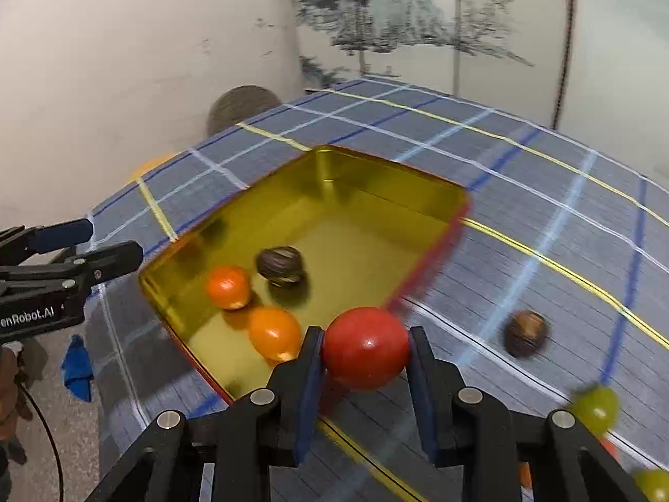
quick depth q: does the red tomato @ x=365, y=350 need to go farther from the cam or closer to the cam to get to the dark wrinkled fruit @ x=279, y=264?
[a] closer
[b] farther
b
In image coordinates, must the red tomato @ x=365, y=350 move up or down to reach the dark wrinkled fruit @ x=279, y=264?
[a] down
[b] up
b
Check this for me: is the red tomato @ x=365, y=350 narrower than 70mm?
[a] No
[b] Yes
b
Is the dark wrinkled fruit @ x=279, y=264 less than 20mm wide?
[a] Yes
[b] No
b
